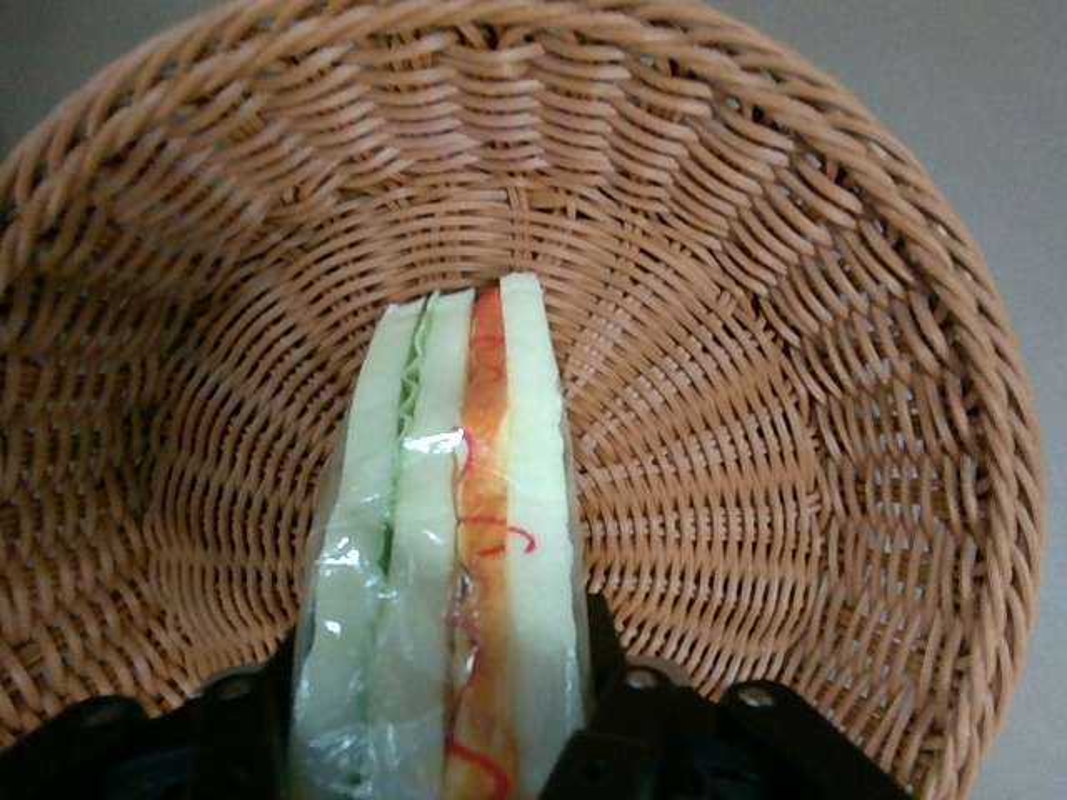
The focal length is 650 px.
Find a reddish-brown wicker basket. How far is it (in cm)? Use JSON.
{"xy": [751, 335], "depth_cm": 20.3}
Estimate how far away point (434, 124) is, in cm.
17.8
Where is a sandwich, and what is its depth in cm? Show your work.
Location: (450, 502)
Endpoints: (310, 536), (577, 536)
Span in pixels = 577 - 310 = 267 px
Actual span ≈ 5.7 cm
Distance from the camera = focal length * actual span / span in pixels = 650 * 5.7 / 267 = 13.9 cm
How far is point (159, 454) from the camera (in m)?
0.199
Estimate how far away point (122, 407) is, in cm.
19.1
